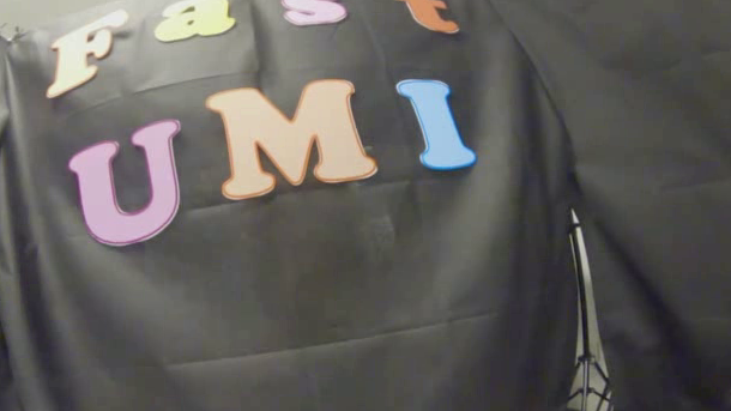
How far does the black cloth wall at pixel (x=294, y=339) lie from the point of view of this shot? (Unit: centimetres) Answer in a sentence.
The black cloth wall at pixel (x=294, y=339) is at a depth of 80 centimetres.

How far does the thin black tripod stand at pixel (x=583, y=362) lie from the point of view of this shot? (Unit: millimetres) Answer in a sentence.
The camera sees the thin black tripod stand at pixel (x=583, y=362) at a depth of 1004 millimetres.

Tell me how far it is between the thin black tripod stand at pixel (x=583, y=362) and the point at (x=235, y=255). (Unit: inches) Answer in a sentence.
The estimated distance from the point at (x=235, y=255) to the thin black tripod stand at pixel (x=583, y=362) is 42 inches.

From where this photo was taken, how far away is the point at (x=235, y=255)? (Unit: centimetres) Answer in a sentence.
The point at (x=235, y=255) has a depth from the camera of 83 centimetres.

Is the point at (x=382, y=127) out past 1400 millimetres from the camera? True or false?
false

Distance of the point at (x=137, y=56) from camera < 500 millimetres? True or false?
false

